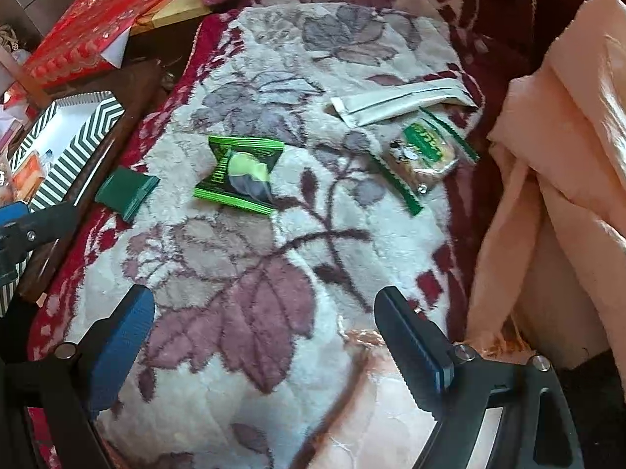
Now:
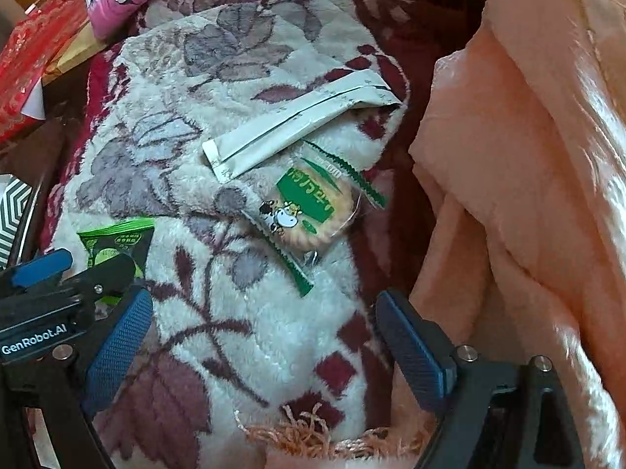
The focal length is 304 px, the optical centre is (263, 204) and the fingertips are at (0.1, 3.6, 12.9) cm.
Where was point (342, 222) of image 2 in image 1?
[446, 165]
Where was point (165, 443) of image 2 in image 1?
[254, 352]
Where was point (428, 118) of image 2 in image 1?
[506, 112]
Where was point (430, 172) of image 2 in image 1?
[507, 146]
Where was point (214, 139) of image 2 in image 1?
[340, 98]
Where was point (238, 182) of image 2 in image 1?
[363, 129]
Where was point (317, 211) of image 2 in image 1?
[431, 154]
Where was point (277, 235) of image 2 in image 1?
[401, 166]
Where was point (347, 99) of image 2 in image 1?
[445, 93]
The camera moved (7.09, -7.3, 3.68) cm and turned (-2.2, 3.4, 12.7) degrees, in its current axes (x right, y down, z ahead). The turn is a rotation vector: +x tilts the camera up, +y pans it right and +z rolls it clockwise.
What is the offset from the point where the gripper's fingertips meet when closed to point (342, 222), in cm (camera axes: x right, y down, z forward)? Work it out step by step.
Same point in image 1: (446, 165)
Lens distortion: too large to triangulate
Depth by eye ≈ 15.9 cm
Right of the camera = (x − centre x) × depth ÷ focal length = (342 − 263) × 15.9 ÷ 304 = 4.1 cm
Down from the camera = (y − centre y) × depth ÷ focal length = (222 − 204) × 15.9 ÷ 304 = 0.9 cm
Offset = (right, down, depth) − fingertips = (4.1, 0.9, 15.9) − (0.1, 3.6, 12.9) = (4.0, -2.7, 3.0) cm
Would the fingertips close on that exact spot? no
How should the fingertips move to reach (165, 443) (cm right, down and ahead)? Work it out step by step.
Same point in image 1: (254, 352)
Lens distortion: too large to triangulate
Depth by eye ≈ 15.1 cm
Right of the camera ≈ -6.6 cm
Down from the camera ≈ 16.3 cm
Offset = (right, down, depth) − fingertips = (-6.6, 16.3, 15.1) − (0.1, 3.6, 12.9) = (-6.7, 12.7, 2.2) cm
Would the fingertips close on that exact spot? no
